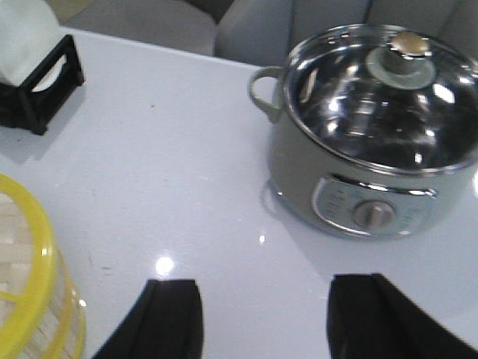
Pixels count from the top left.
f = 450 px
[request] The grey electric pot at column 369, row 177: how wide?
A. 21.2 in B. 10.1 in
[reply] B
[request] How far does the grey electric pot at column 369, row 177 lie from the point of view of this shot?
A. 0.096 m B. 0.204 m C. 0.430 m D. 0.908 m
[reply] C
